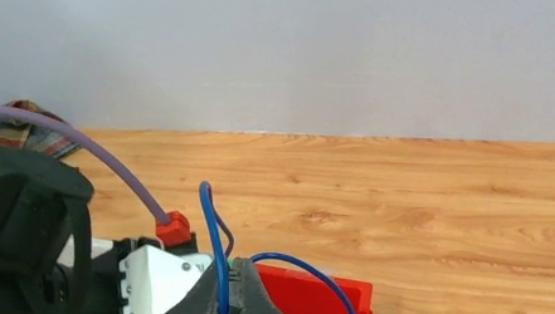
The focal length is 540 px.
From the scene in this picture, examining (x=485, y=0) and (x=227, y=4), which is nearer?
(x=485, y=0)

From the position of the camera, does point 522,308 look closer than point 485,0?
Yes

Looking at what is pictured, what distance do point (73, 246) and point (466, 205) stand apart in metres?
0.481

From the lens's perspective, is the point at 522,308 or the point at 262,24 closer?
the point at 522,308

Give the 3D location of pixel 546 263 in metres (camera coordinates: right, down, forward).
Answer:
(0.286, 0.114, 0.577)

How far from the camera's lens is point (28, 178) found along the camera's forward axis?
0.286m

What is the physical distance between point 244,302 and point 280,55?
1.978 ft

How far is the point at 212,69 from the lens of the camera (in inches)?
28.30

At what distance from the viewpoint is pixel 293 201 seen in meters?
0.676

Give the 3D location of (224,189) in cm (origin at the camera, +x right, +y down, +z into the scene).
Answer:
(-6.9, 4.3, 70.4)

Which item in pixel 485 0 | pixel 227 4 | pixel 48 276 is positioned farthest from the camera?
pixel 227 4

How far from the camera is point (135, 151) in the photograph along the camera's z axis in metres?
0.776

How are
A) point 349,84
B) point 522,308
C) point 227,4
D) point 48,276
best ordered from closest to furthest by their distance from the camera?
point 48,276
point 522,308
point 227,4
point 349,84

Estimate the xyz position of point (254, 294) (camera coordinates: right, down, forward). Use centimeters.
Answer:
(-0.5, 2.8, 10.9)

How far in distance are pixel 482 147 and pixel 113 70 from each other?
0.502m

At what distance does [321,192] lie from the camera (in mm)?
683

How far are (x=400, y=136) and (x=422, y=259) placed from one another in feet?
0.670

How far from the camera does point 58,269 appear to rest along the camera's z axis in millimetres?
317

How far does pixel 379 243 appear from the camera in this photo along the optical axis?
2.028 ft

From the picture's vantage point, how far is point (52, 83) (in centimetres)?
77.8

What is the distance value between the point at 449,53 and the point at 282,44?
0.197m

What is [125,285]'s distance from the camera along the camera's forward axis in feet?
1.187

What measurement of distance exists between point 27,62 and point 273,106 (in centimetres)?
35.4
